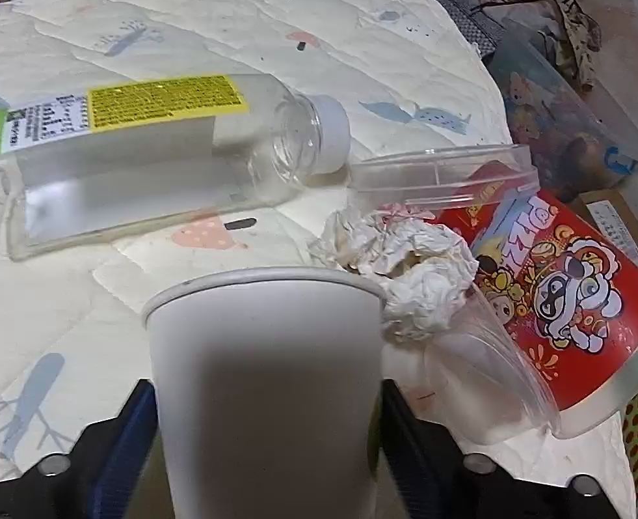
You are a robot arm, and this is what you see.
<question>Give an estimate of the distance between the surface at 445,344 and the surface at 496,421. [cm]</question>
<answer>about 6.5 centimeters</answer>
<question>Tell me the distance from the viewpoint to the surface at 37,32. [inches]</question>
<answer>about 8.9 inches</answer>
